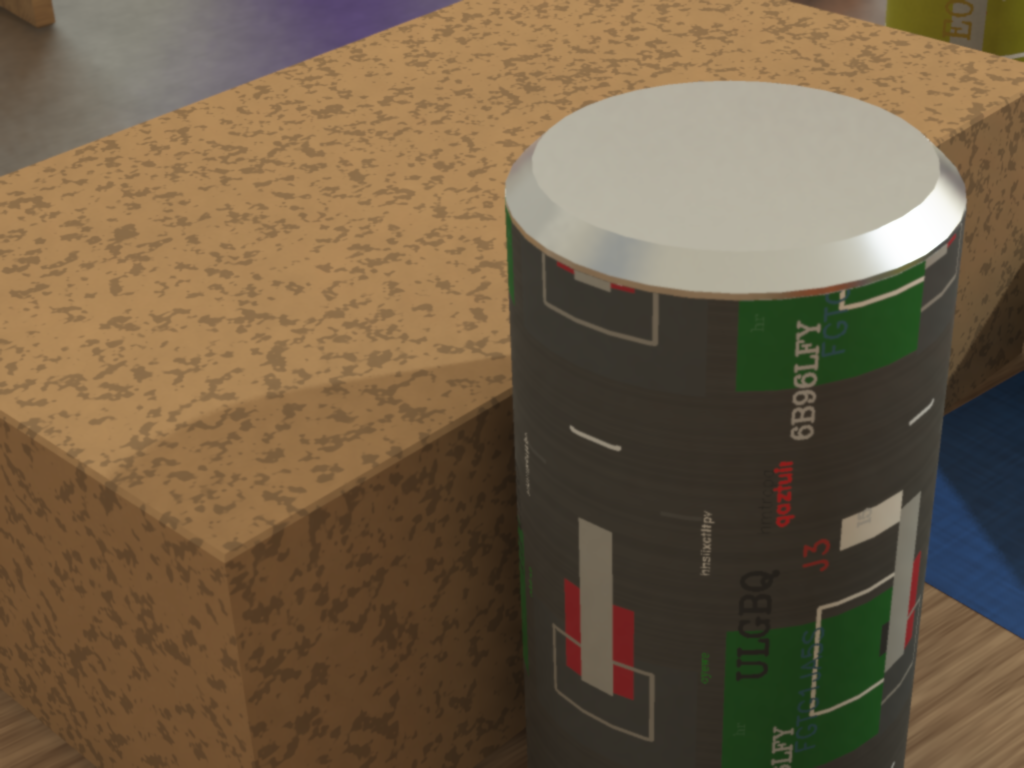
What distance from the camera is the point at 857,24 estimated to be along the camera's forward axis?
1.400 feet

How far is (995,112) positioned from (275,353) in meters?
0.174

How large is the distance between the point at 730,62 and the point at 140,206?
142mm

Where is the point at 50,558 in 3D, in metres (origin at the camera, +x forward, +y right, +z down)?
(0.299, -0.078, 0.030)

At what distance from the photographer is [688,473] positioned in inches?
9.56

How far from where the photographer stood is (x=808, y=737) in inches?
10.62

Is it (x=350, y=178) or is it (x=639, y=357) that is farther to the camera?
(x=350, y=178)

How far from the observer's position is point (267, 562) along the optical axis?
0.856 ft

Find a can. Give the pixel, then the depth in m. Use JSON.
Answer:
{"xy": [727, 424], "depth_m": 0.238}

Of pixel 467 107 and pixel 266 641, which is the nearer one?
pixel 266 641

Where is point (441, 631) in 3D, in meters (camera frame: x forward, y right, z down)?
(0.299, -0.012, 0.042)

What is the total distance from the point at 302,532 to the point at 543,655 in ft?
0.151

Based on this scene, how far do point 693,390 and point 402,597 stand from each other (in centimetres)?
7.5

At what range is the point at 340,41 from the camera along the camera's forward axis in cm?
250.2

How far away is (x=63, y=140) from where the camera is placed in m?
2.238

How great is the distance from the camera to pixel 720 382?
0.234m

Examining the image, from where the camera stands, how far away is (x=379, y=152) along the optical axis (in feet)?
1.222
